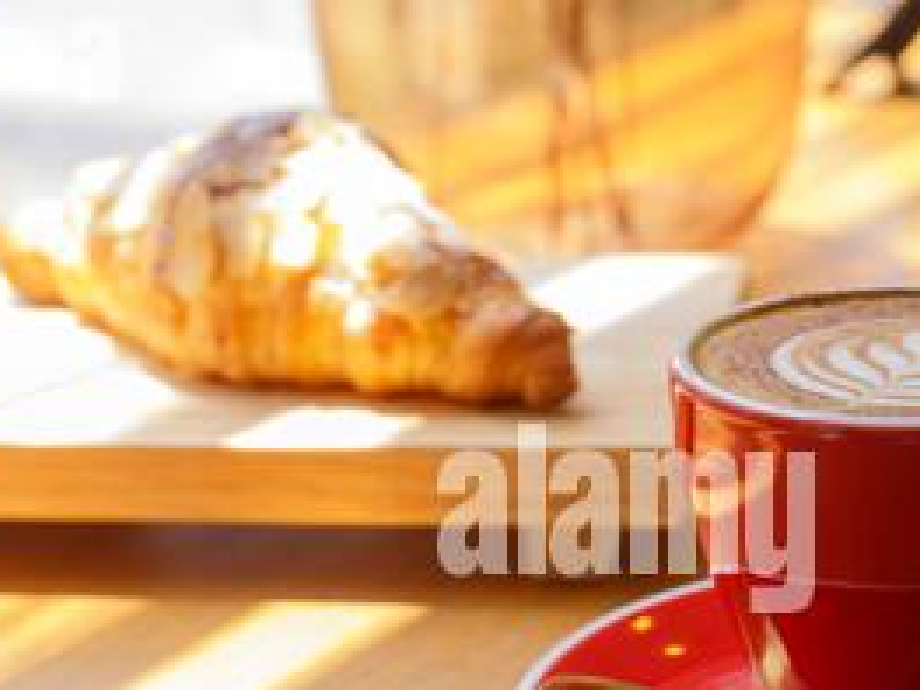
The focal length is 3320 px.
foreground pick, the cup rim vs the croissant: cup rim
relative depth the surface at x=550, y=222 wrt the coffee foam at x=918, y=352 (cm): 32.5
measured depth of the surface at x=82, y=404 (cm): 76.9
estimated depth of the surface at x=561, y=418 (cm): 75.3
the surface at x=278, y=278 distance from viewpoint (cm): 76.8
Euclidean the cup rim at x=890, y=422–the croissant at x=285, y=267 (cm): 24.3
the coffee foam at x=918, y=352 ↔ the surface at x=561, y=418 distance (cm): 16.0
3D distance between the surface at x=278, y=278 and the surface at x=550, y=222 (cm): 17.7
